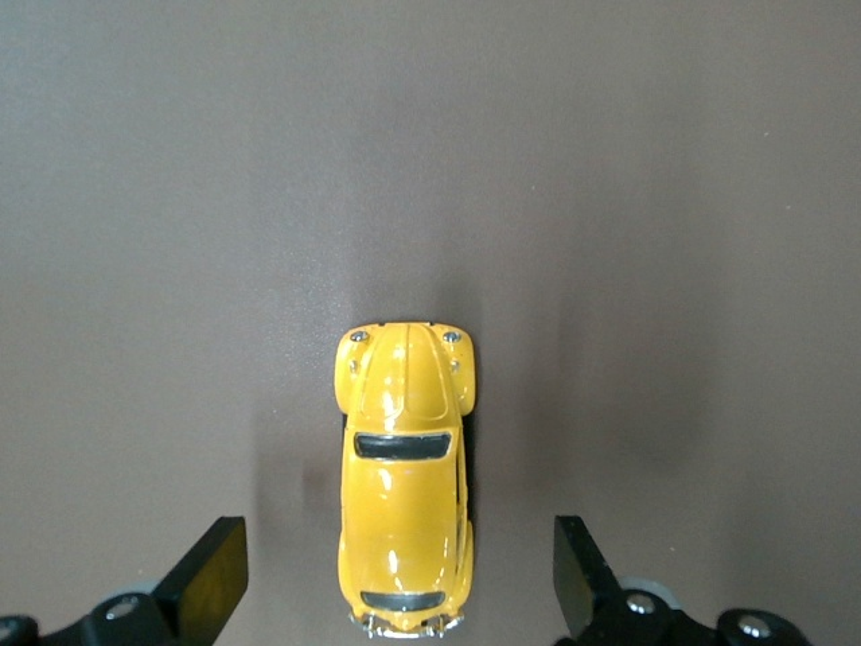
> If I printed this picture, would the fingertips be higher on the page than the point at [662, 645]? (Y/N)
Y
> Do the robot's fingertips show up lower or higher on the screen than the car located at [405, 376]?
lower
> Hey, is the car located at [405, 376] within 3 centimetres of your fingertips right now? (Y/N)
N
